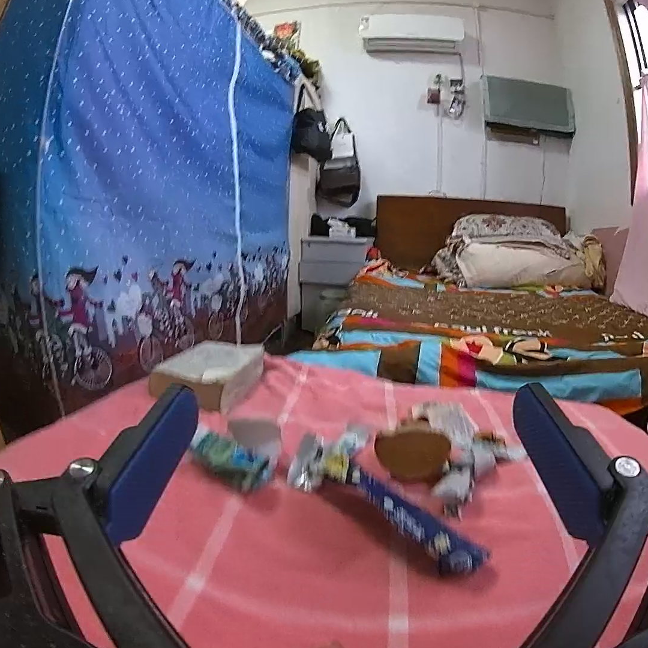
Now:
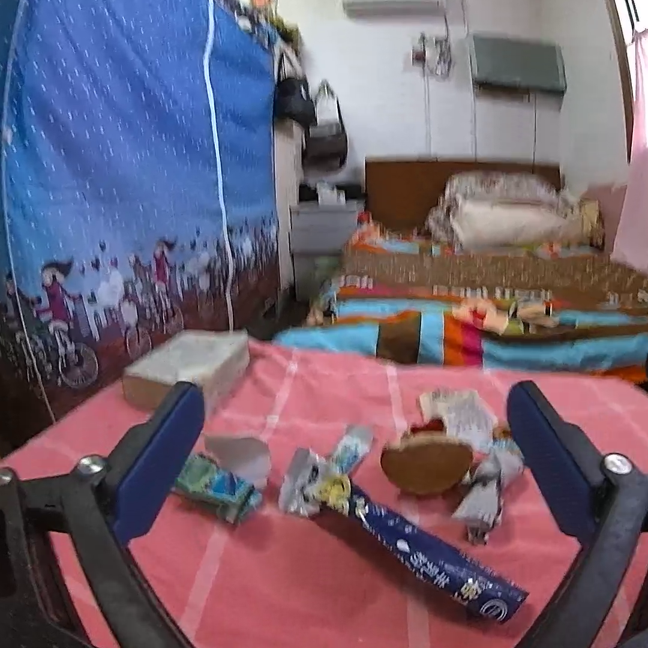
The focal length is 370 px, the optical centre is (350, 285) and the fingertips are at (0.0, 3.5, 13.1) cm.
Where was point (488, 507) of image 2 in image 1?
[461, 487]
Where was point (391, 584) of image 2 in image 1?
[378, 545]
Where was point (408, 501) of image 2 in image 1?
[396, 483]
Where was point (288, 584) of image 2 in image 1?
[289, 540]
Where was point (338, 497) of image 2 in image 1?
[337, 472]
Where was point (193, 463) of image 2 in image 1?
[217, 440]
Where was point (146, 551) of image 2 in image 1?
[170, 510]
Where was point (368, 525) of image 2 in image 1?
[361, 489]
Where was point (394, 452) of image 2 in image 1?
[386, 438]
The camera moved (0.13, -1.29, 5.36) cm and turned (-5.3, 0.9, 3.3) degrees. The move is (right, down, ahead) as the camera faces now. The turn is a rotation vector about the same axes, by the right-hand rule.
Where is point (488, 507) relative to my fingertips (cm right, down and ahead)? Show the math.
Match in image 1: (461, 487)
Lens distortion: too large to triangulate
Estimated depth ≈ 15.9 cm
Right of the camera ≈ 7.3 cm
Down from the camera ≈ 11.7 cm
Offset = (right, down, depth) − fingertips = (7.3, 11.7, 15.9) − (0.0, 3.5, 13.1) = (7.3, 8.2, 2.8) cm
Between the fingers? no
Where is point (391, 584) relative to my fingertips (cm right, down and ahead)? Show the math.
Match in image 1: (378, 545)
Lens distortion: too large to triangulate
Estimated depth ≈ 13.5 cm
Right of the camera ≈ 2.0 cm
Down from the camera ≈ 14.6 cm
Offset = (right, down, depth) − fingertips = (2.0, 14.6, 13.5) − (0.0, 3.5, 13.1) = (2.0, 11.1, 0.4) cm
Between the fingers? no
